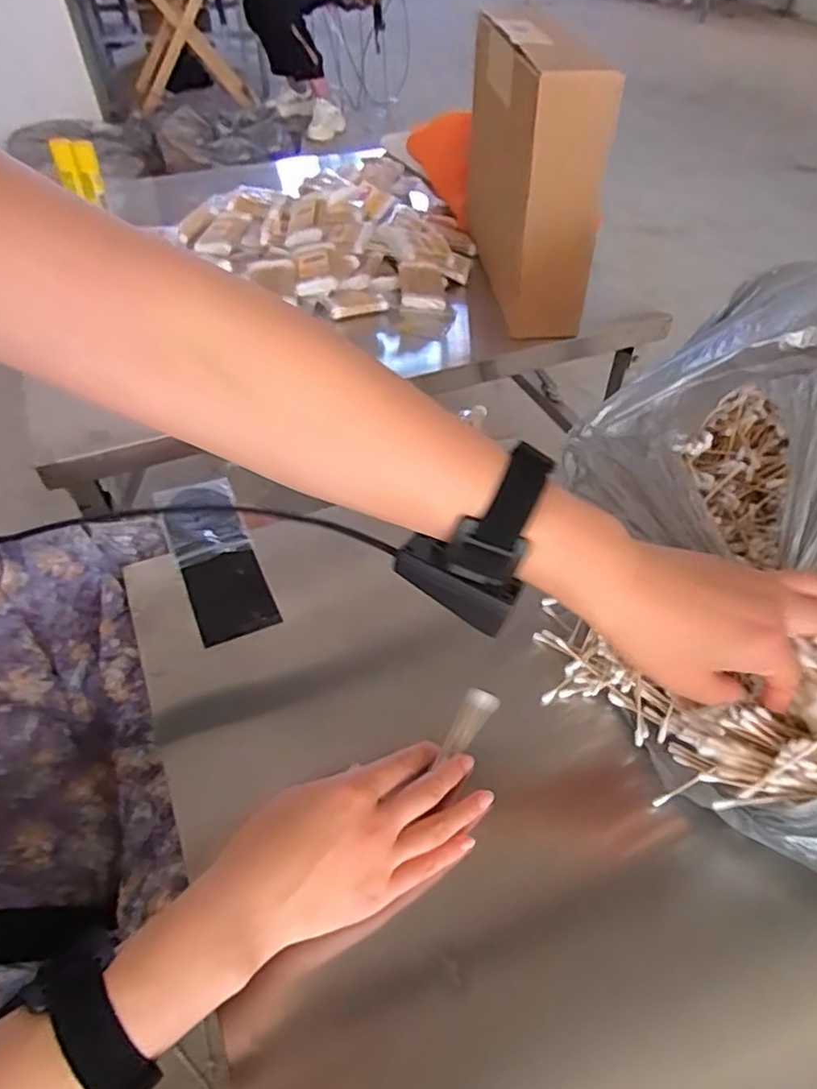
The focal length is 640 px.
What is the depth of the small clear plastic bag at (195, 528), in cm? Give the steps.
Opposite edges: (166, 540), (242, 517)
Actual size ≈ 6.9 cm
Size in the image = √((242 − 166)² + (540 − 517)²) = 79 px
Depth = focal length × actual size / size in the image = 640 × 6.9 / 79 = 55.9 cm
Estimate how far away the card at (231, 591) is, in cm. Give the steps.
Opposite edges: (218, 553), (244, 636)
Actual size ≈ 7.0 cm
Size in the image = √((244 − 218)² + (636 − 553)²) = 87 px
Depth = focal length × actual size / size in the image = 640 × 7.0 / 87 = 51.5 cm
